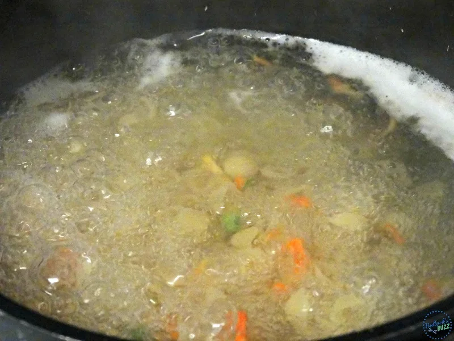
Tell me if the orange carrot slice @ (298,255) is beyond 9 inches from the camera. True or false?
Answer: True.
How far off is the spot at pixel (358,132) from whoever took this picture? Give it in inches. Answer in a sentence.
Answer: It's roughly 14.5 inches from the lens.
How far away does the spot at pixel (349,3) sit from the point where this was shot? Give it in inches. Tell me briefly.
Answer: Close to 15.3 inches.
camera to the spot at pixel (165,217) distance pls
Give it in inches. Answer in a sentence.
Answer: That's 12.9 inches.
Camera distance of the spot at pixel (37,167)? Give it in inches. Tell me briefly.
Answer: Close to 13.6 inches.
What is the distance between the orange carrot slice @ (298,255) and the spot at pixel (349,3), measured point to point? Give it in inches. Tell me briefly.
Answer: About 6.0 inches apart.
